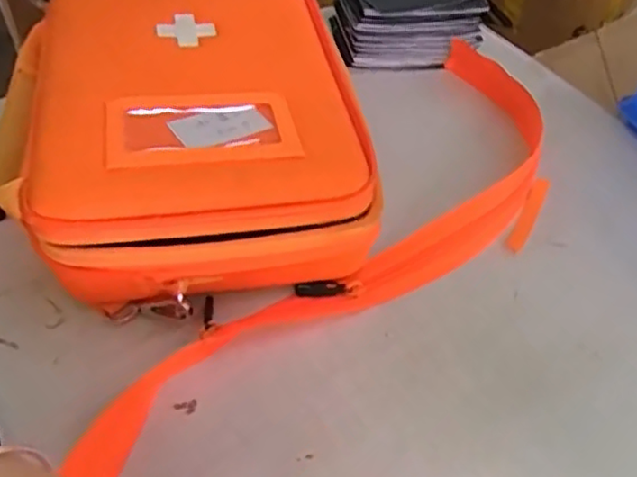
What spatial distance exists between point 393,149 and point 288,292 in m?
0.159

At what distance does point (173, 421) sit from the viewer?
330mm

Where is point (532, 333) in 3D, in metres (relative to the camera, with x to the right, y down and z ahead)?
(0.123, 0.055, 0.368)

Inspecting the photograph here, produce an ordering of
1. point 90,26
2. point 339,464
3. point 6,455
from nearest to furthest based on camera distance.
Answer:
point 6,455
point 339,464
point 90,26

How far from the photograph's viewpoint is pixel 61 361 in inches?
13.79

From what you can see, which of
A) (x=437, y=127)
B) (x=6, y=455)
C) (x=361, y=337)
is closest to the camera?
(x=6, y=455)

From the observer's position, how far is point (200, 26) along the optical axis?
1.461 ft

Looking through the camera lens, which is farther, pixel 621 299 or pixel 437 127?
pixel 437 127

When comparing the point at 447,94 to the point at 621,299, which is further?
the point at 447,94

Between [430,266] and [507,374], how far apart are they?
0.269 feet

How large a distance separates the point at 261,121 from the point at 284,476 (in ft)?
0.641

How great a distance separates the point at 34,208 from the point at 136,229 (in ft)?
0.163

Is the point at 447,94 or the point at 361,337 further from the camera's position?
the point at 447,94

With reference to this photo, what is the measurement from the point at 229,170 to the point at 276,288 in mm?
76

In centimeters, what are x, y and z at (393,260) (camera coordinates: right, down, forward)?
(4.6, 1.4, 39.7)

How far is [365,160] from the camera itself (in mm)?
363

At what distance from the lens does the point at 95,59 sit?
402 millimetres

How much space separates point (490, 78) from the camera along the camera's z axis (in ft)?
1.680

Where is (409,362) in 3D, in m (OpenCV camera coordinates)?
(0.050, 0.068, 0.355)

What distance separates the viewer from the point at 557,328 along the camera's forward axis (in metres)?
0.370

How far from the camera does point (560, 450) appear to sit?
0.323 m

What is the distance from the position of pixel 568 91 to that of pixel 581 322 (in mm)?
263

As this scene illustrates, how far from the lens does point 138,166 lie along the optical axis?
34.2 cm
